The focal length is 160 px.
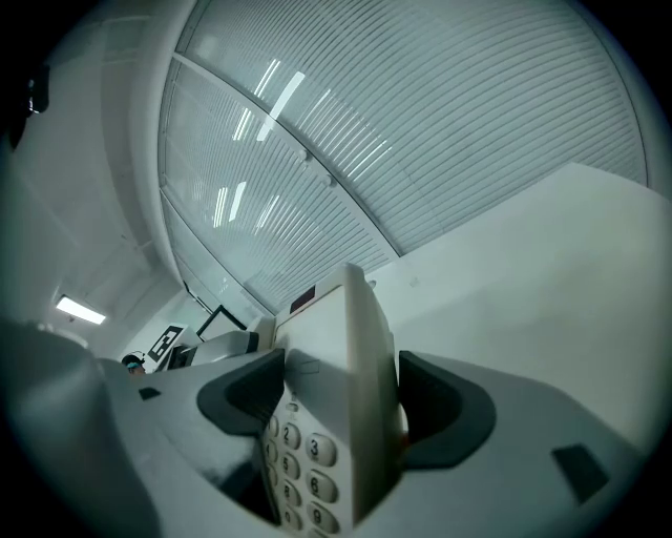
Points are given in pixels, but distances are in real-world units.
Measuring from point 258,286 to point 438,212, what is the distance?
1081mm

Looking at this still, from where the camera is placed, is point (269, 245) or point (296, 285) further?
point (296, 285)

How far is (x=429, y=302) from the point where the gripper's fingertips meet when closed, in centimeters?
24.9

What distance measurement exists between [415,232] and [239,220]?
0.784m

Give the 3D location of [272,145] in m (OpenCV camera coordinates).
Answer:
(-0.216, -0.413, 0.430)

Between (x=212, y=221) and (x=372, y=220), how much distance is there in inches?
37.75

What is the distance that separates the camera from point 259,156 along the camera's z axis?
0.467m

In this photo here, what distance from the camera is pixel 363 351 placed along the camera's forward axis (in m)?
0.074

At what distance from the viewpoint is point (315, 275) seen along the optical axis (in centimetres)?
72.9

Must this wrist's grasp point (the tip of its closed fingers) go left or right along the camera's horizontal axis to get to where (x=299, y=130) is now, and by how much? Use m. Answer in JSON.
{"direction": "left", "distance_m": 0.104}

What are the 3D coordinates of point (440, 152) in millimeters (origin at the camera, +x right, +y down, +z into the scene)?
(249, -280, 292)

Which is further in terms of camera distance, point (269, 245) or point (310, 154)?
point (269, 245)

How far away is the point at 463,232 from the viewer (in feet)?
1.081

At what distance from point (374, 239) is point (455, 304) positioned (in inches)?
12.31

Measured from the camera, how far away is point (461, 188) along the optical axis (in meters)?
0.318

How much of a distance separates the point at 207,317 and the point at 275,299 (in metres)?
3.556

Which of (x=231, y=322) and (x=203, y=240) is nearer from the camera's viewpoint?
(x=203, y=240)

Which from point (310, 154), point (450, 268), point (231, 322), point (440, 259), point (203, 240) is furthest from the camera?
point (231, 322)

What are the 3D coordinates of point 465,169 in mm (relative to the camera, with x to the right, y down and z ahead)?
(314, -243, 286)

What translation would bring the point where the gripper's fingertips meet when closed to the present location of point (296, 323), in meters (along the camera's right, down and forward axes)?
(-0.023, -0.013, 0.005)

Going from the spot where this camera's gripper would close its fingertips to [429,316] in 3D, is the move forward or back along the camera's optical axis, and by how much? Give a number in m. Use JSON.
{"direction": "forward", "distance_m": 0.143}

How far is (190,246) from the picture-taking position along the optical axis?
4.018 feet

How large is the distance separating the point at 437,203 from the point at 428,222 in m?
0.058

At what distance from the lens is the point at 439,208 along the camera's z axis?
37.3 centimetres

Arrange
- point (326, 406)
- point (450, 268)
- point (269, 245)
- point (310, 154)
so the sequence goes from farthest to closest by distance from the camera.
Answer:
point (269, 245) > point (310, 154) > point (450, 268) > point (326, 406)

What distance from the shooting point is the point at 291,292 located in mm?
897

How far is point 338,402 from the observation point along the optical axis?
0.206ft
